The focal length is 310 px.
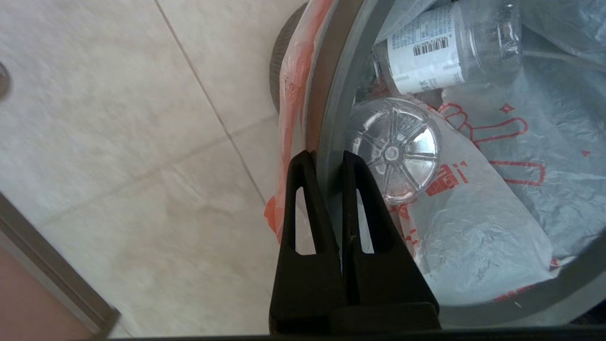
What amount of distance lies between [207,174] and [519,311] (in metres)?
0.363

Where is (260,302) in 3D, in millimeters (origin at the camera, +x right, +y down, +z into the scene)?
(-74, 216, 512)

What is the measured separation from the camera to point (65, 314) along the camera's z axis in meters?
0.414

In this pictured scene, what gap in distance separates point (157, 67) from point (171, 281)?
0.322m

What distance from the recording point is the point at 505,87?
18.1 cm

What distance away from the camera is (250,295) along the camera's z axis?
50.3cm

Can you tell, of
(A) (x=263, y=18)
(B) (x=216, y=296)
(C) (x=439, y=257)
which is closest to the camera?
(C) (x=439, y=257)

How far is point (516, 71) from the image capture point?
178mm

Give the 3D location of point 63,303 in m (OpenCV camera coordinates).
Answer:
(-0.332, 0.180, 0.419)

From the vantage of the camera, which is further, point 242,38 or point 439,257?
point 242,38

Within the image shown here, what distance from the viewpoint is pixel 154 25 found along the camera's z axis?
0.357m

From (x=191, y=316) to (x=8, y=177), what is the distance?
32.7 cm

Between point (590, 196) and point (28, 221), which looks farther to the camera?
point (28, 221)

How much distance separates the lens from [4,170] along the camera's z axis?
1.322 ft

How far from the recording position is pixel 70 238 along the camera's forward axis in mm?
444

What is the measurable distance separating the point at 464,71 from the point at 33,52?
1.502 ft

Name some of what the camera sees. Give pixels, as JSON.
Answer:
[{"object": "grey ring", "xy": [332, 94]}]

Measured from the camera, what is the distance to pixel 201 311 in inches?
20.06
